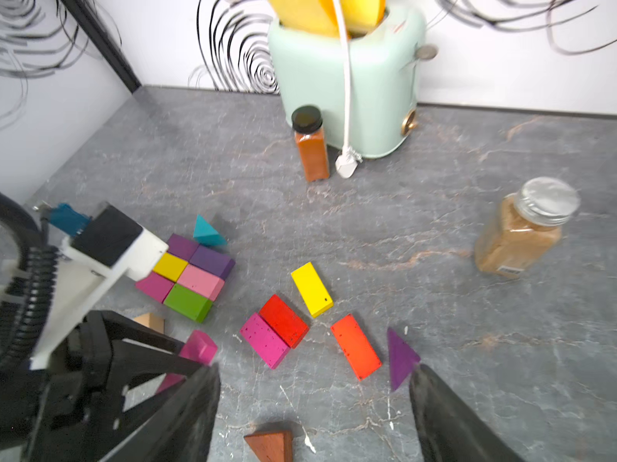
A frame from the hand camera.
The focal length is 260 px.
The forward distance from the fingertips along the gripper's axis to the pink brick seen at [156, 286] is 23.2 centimeters.
Right now, the small pink block seen at [272, 349] is 22.5 centimeters from the gripper tips.
The pink brick seen at [156, 286] lies to the gripper's left.
The lateral offset of the yellow brick seen at [318, 300] from the gripper fingertips is 0.3 centimeters to the right.
The approach-axis offset between the TCP and the yellow brick seen at [318, 300] is 18.7 centimeters.
